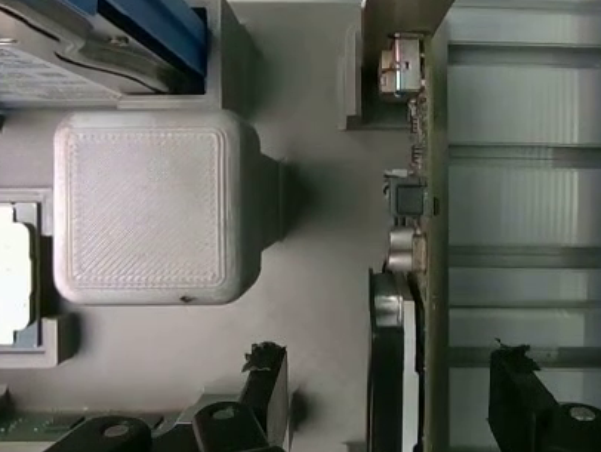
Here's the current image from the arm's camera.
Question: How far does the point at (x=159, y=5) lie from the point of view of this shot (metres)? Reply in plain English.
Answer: In this image, the depth of the point at (x=159, y=5) is roughly 0.14 m.

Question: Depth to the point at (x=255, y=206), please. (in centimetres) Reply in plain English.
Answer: In camera coordinates, the point at (x=255, y=206) has a depth of 10 cm.

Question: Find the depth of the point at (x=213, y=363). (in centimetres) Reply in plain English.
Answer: The point at (x=213, y=363) is at a depth of 23 cm.

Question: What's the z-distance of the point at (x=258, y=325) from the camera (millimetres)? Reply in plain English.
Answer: Measured from the camera, the point at (x=258, y=325) is 232 mm away.

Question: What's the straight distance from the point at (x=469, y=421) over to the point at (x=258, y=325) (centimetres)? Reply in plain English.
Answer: As the crow flies, the point at (x=469, y=421) to the point at (x=258, y=325) is 9 cm.

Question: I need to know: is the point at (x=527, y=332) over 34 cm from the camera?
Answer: no

